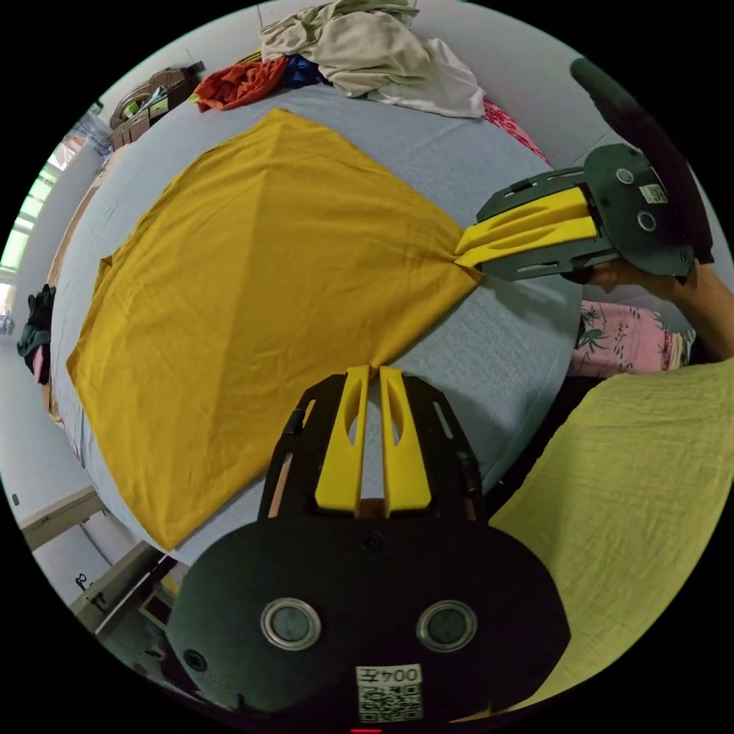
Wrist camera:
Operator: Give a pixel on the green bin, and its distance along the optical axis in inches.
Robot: Not in the image.
Operator: Locate the bed with one point.
Robot: [474, 367]
